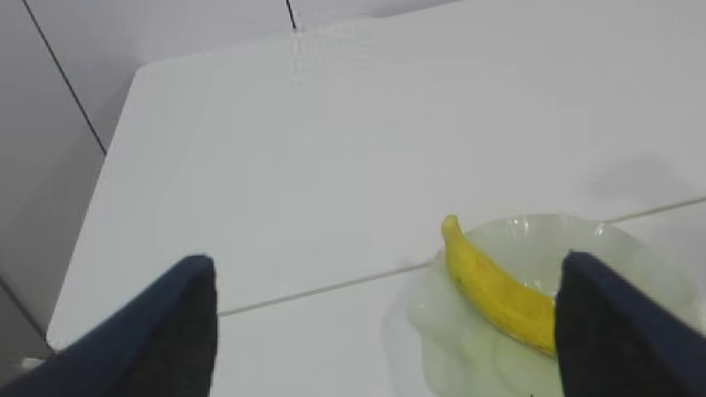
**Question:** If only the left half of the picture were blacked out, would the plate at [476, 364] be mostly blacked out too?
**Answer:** no

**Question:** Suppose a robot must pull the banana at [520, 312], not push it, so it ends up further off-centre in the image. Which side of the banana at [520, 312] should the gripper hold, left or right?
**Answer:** right

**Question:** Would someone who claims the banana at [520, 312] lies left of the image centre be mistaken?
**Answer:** yes

